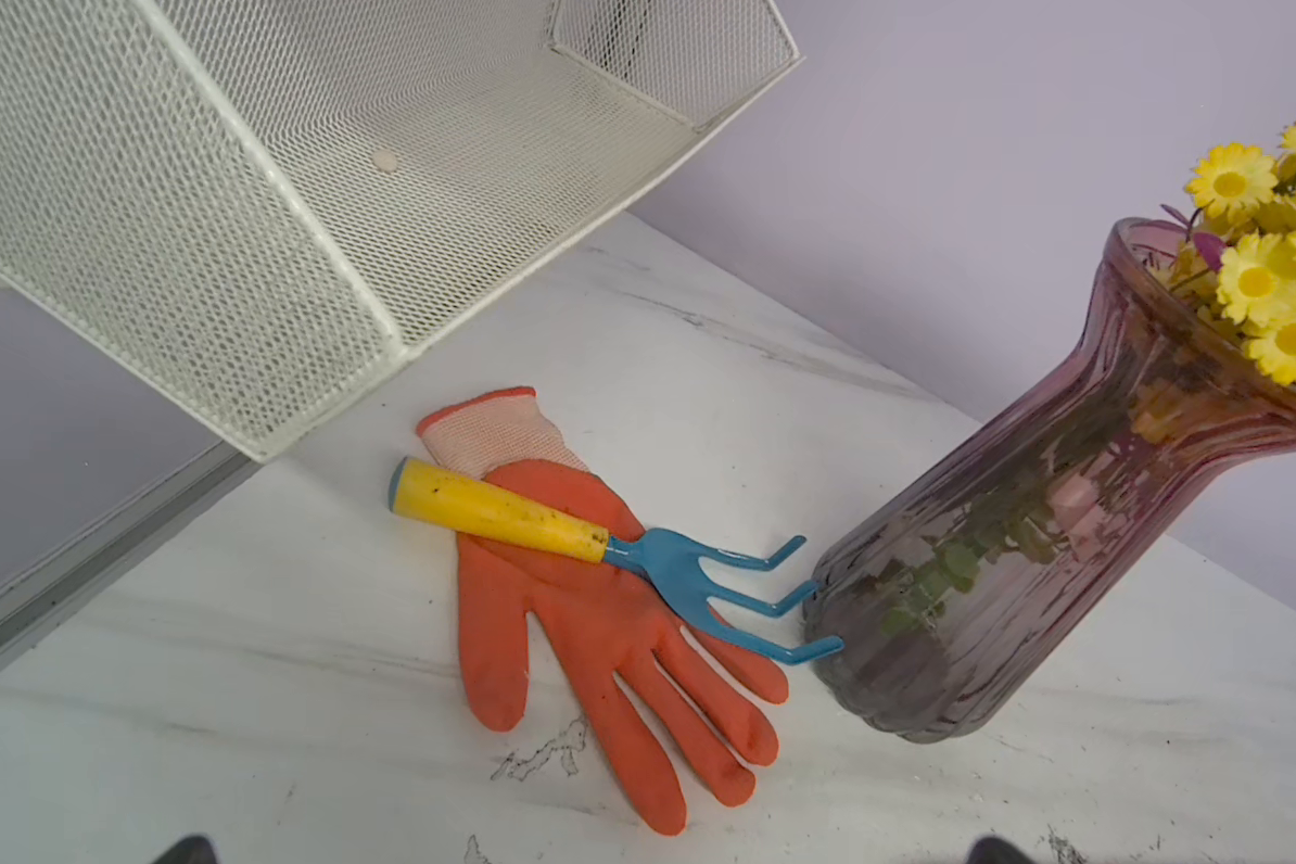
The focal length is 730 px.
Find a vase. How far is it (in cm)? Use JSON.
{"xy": [970, 572], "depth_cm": 29.3}
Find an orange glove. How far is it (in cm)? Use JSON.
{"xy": [601, 613], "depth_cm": 32.2}
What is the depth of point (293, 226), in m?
0.132
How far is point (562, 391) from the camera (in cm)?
43.7
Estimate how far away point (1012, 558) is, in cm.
28.1
